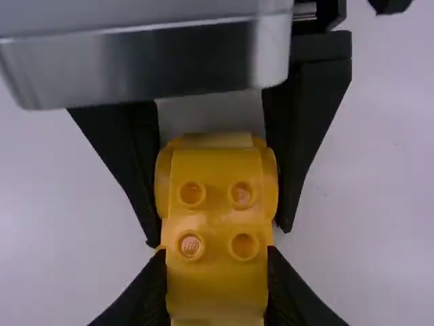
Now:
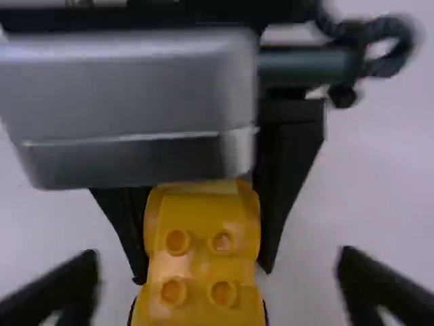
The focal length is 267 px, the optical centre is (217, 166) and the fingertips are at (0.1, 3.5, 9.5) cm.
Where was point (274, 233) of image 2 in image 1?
[293, 187]
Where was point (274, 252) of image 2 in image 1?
[294, 208]
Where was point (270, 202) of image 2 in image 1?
[288, 156]
